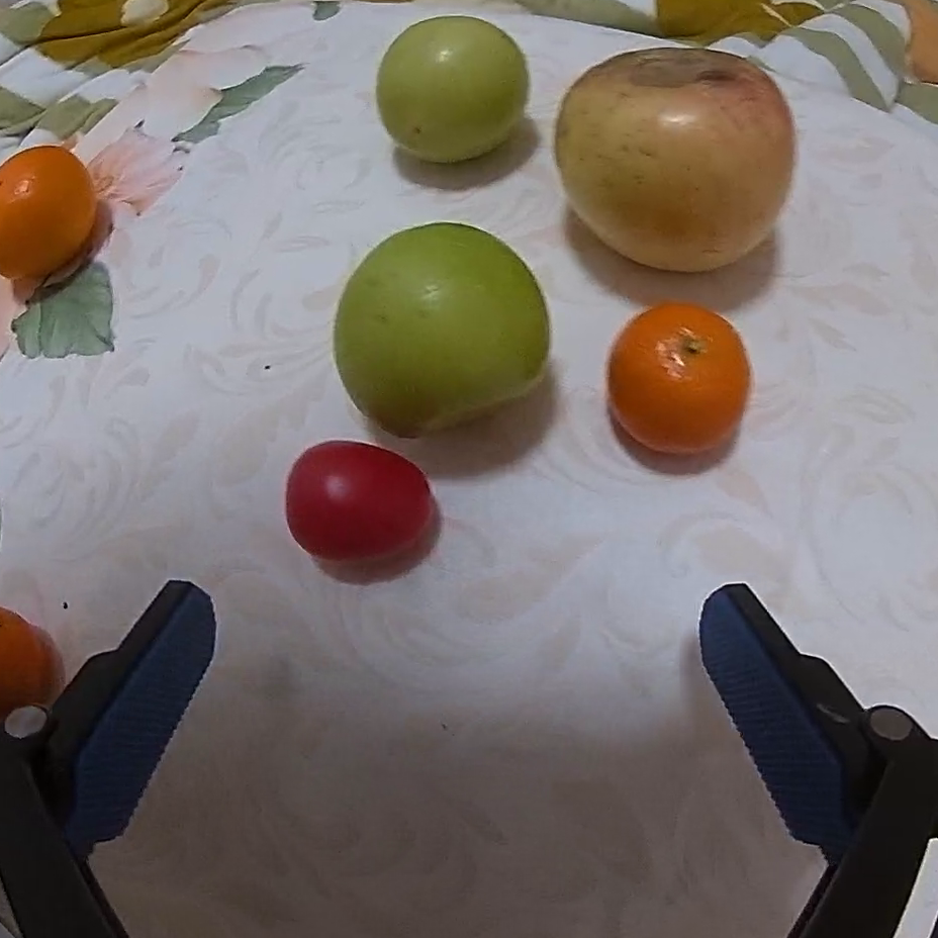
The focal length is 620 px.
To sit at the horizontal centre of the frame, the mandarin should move left.
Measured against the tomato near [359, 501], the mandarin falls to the right in the image.
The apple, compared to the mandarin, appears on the left side in the image.
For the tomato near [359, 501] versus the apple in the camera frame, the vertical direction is down.
